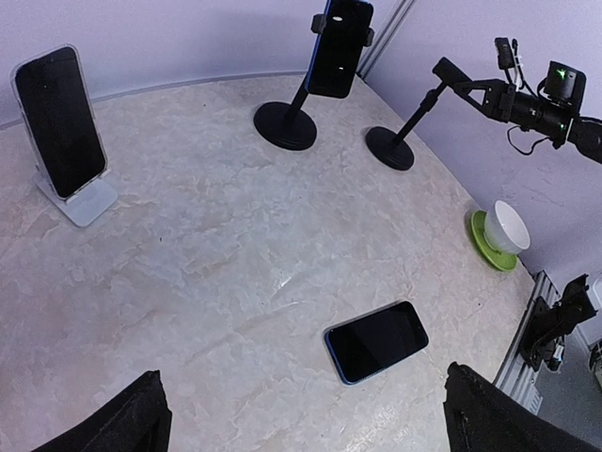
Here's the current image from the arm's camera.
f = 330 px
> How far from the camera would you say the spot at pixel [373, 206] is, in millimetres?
537 millimetres
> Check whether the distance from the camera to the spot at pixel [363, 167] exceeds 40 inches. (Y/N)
N
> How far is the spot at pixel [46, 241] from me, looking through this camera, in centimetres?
29 centimetres
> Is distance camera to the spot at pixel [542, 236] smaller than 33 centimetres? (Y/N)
N
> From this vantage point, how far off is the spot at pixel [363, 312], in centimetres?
41 centimetres
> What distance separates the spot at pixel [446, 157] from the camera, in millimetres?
805 millimetres
